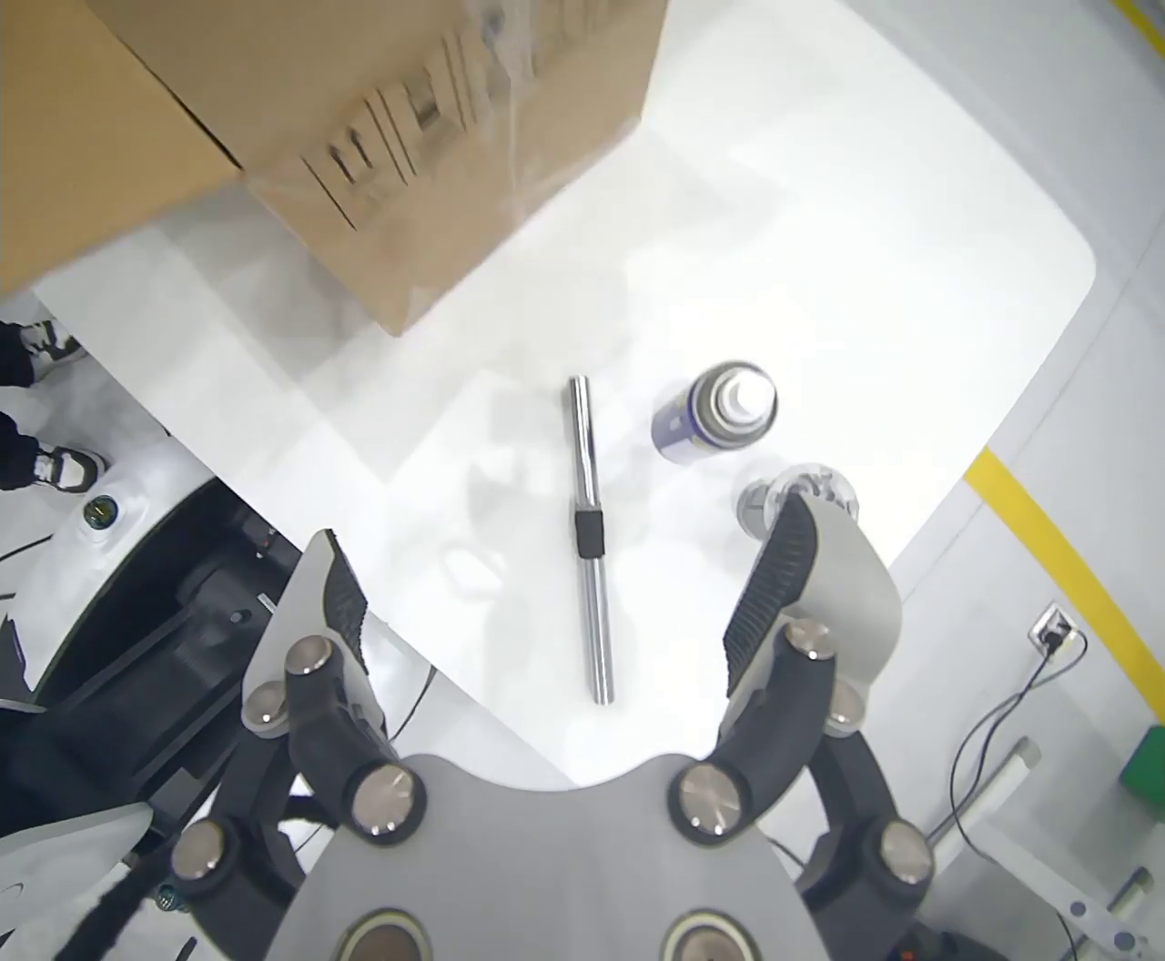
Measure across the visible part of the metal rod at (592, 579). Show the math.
True span ≈ 22.5 cm
Opposite edges: (579, 376), (600, 703)
Span in pixels = sqrt((600 - 579)^2 + (703 - 376)^2) = 328 px
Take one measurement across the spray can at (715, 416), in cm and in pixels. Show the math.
True span ≈ 4.1 cm
Opposite edges: (696, 379), (732, 450)
Span in pixels = sqrt((732 - 696)^2 + (450 - 379)^2) = 80 px
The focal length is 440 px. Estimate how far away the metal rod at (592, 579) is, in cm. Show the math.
Depth = focal length * true span / span in pixels = 440 * 22.5 / 328 = 30.2 cm
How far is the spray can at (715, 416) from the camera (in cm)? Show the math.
Depth = focal length * true span / span in pixels = 440 * 4.1 / 80 = 22.5 cm
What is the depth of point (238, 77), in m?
0.11
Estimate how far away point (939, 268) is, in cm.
31.5
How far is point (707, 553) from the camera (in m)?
0.31
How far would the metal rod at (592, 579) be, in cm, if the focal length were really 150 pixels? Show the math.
Depth = focal length * true span / span in pixels = 150 * 22.5 / 328 = 10.3 cm
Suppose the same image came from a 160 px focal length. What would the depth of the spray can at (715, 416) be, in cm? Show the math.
Depth = focal length * true span / span in pixels = 160 * 4.1 / 80 = 8.2 cm
